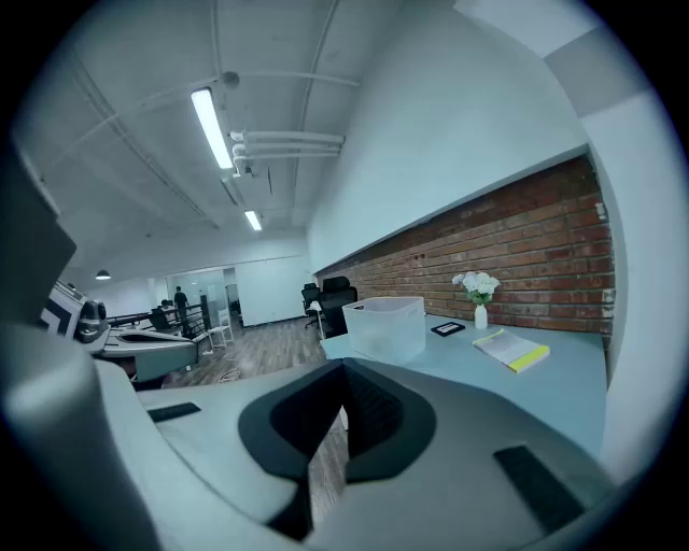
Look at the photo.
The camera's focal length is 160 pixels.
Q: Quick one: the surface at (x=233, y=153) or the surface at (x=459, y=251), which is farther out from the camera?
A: the surface at (x=233, y=153)
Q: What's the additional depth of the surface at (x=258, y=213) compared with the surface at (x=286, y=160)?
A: roughly 4.5 ft
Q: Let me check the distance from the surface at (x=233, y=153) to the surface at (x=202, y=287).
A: roughly 13.4 ft
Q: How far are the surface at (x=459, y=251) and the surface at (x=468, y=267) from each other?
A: roughly 0.4 ft
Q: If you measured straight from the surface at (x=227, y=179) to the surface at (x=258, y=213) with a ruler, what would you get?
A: roughly 5.7 ft
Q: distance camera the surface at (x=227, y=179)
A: roughly 6.1 ft
